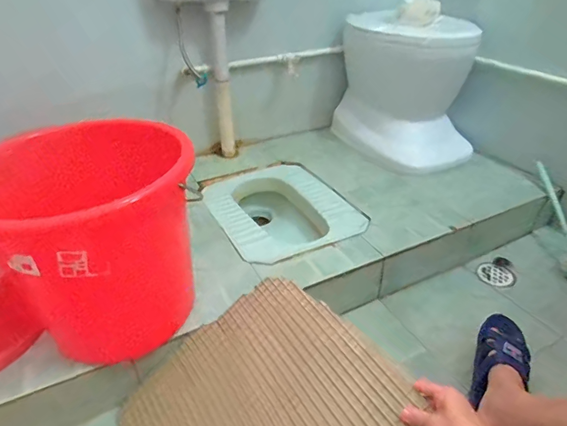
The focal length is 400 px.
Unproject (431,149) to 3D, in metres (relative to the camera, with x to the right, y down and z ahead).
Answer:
(0.521, -0.222, 1.387)

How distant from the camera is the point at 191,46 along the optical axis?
118.0cm

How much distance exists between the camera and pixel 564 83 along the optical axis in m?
1.083

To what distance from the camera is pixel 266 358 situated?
2.254 feet

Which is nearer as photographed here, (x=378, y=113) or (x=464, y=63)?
(x=464, y=63)

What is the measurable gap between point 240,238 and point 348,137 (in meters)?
0.607

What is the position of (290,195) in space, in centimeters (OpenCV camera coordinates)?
(2.2, -5.5, 123.1)

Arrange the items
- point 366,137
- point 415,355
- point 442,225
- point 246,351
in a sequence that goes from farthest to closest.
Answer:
point 366,137 → point 442,225 → point 415,355 → point 246,351

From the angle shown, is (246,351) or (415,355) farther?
(415,355)

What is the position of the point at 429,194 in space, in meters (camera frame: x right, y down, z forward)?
(0.406, -0.050, 1.101)

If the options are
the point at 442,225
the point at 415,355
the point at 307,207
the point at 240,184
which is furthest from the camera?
the point at 240,184

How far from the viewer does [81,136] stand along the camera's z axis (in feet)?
2.074

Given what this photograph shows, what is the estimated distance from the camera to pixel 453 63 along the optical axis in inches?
50.98

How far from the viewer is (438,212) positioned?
1055 mm

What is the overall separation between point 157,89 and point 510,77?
1.074 m

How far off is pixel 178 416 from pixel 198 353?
111mm

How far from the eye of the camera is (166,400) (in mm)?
734

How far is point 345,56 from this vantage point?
1.411 m

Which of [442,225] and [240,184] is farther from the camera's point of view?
[240,184]

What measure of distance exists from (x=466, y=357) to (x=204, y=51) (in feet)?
3.567

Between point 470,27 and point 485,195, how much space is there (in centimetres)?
52.2

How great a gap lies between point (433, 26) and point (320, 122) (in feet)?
1.716

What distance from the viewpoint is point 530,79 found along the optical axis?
1.168 m
